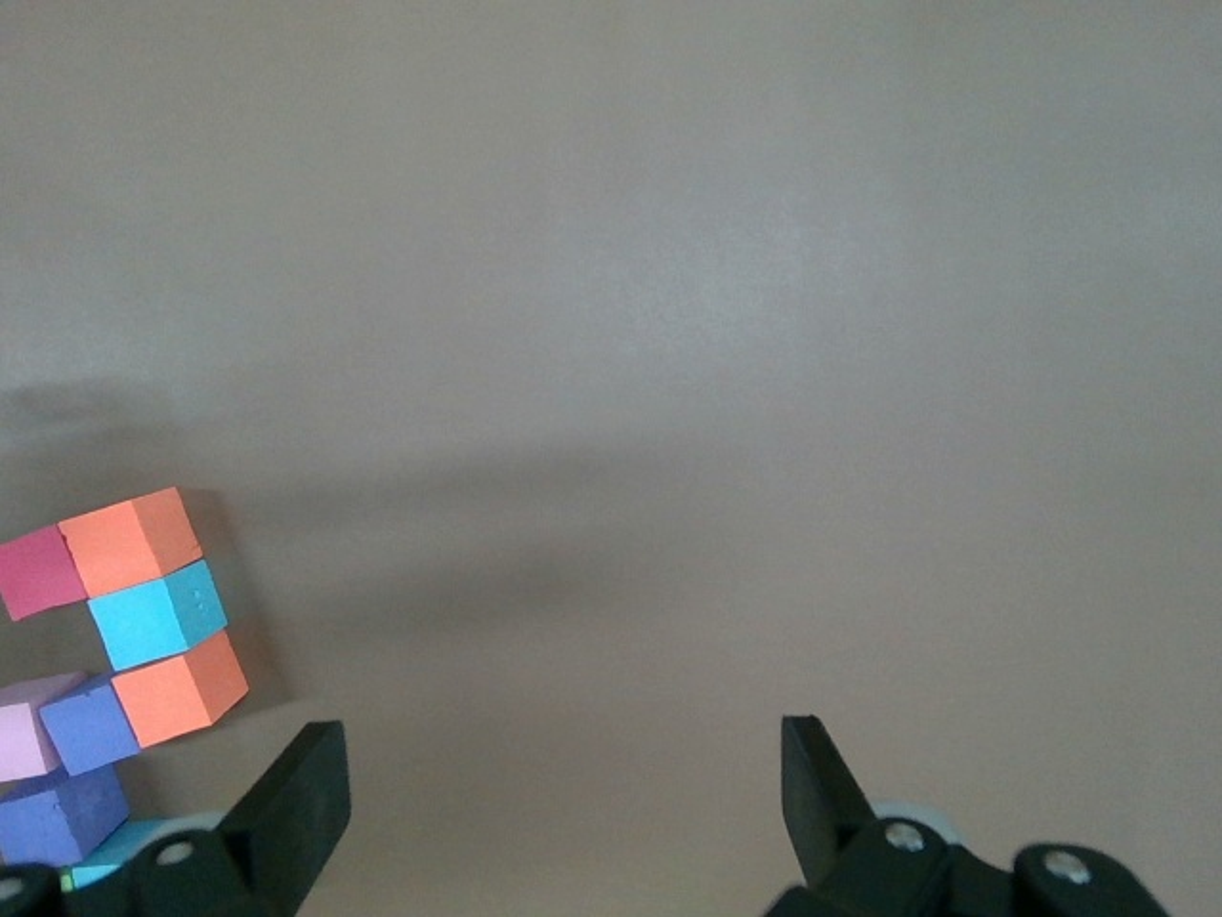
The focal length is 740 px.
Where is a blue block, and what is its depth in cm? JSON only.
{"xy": [159, 619], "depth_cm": 54.9}
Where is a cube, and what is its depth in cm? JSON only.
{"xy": [41, 577], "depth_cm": 54.4}
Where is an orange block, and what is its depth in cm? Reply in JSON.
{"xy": [172, 698], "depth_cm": 55.5}
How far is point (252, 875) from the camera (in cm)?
11.3
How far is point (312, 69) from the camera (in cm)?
55.7
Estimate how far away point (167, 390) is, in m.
0.587
